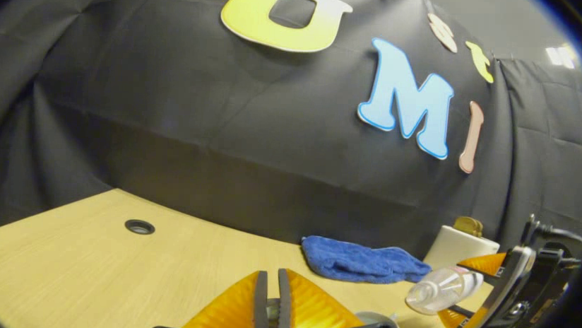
Taking depth into account, the point at (126, 290) and the point at (136, 133) are 0.40 m apart.
The point at (293, 85) lies at roughly 0.51 m from the camera.
Looking through the camera, the point at (308, 186) is about 0.54 m away.
